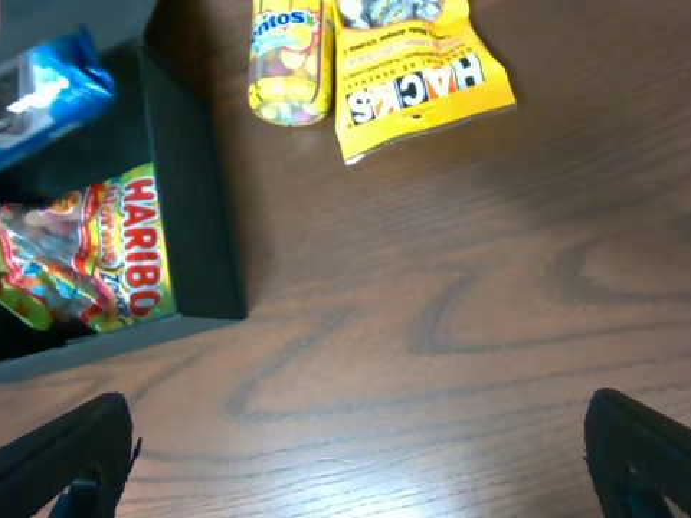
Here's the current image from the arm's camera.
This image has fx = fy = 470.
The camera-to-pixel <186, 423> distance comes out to 33.3 cm.
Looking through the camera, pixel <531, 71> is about 31.2 cm away.
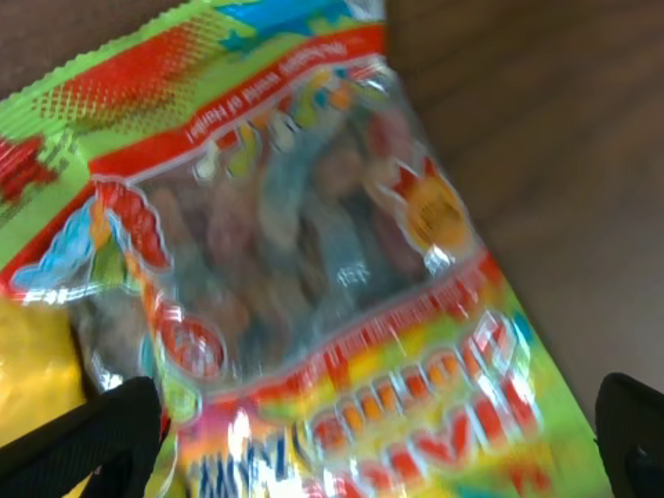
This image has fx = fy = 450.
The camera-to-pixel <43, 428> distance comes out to 7.4 cm.
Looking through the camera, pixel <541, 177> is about 14.7 cm away.
